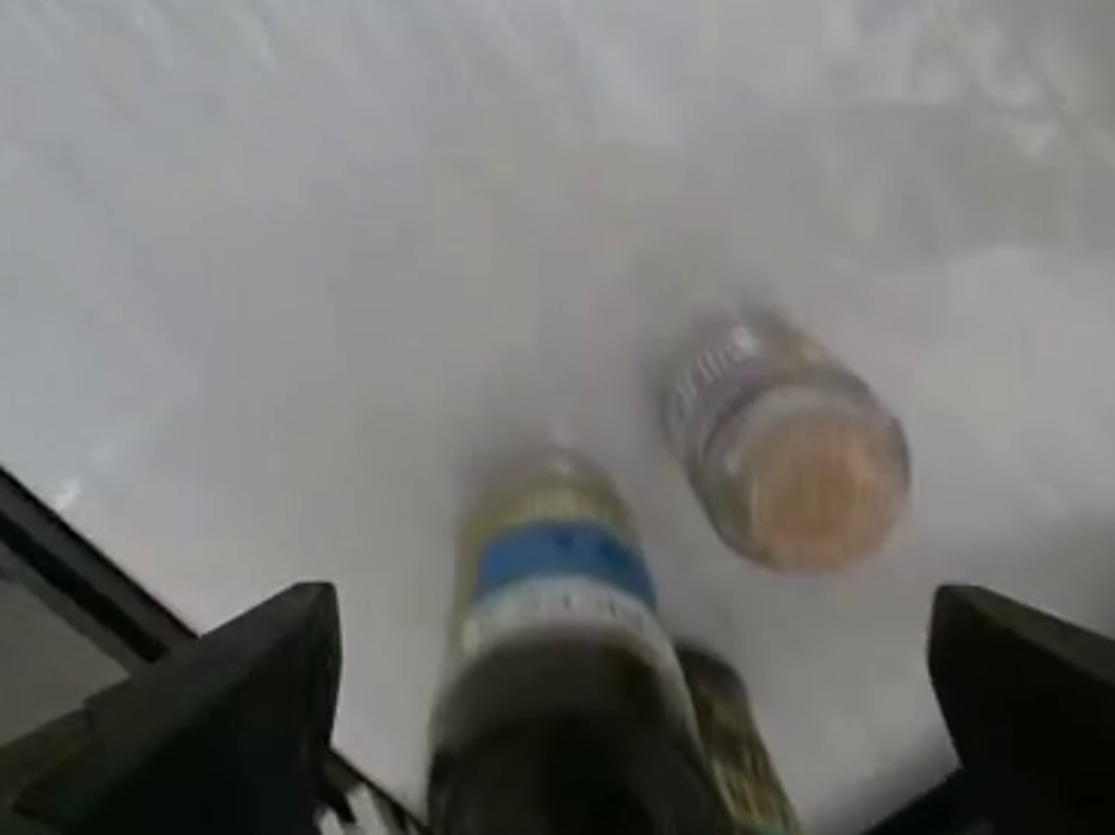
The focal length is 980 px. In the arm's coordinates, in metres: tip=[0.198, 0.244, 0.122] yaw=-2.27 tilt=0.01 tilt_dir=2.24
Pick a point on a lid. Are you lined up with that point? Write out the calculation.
Lid: pixel (575, 800)
Where the gripper would land: (597, 345)
Gap right in the picture ≈ -0.007 m
Gap up in the picture ≈ -0.040 m
Picture right, in the arm's axes = (cos(yaw), sin(yaw)) = (cos(-2.27), sin(-2.27)) = (-0.644, -0.765)
Picture up, in the arm's axes = (-sin(yaw), cos(yaw)) = (0.765, -0.644)
Move = gap right × picture right + gap up × picture up = -0.007 × (-0.644, -0.765) + (-0.040) × (0.765, -0.644) = (-0.026, 0.031) m
Target = tip + move = (0.198, 0.244) + (-0.026, 0.031) = (0.172, 0.275) m
Distance to move = √((-0.026)² + 0.031²) = 0.040 m
Lined up (within 0.02 m)? 0.040 ≥ 0.02, so no
